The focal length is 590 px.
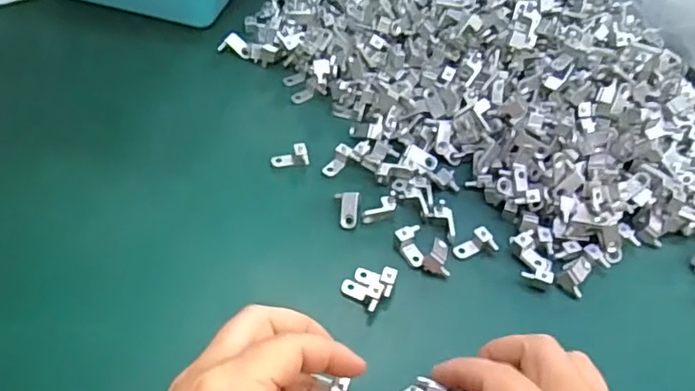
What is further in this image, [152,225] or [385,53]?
[385,53]

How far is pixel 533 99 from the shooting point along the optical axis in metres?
0.407

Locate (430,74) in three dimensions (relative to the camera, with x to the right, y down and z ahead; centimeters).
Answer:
(5.8, -8.5, 41.9)

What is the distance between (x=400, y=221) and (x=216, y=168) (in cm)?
12.5

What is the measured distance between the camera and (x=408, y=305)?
33.3 centimetres

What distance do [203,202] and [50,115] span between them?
0.136m

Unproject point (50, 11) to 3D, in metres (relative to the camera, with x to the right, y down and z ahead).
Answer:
(-0.244, -0.151, 0.491)

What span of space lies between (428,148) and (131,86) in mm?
224

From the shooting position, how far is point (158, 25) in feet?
1.613

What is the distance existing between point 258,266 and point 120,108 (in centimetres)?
17.1

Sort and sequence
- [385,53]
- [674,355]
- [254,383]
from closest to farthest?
[254,383] < [674,355] < [385,53]

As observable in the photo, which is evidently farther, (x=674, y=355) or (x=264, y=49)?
(x=264, y=49)

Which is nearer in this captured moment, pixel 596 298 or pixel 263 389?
pixel 263 389

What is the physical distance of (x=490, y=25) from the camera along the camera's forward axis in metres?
0.412

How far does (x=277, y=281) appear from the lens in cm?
34.0

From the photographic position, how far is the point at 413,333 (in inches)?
12.75

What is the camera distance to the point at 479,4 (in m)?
0.430

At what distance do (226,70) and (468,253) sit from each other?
0.232 meters

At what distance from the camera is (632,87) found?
392 millimetres

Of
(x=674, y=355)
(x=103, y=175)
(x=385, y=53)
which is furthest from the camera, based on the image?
(x=385, y=53)

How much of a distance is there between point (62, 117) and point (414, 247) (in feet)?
0.848

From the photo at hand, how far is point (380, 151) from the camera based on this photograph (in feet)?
1.309

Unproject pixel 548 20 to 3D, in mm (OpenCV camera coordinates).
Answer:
(141, -123, 420)
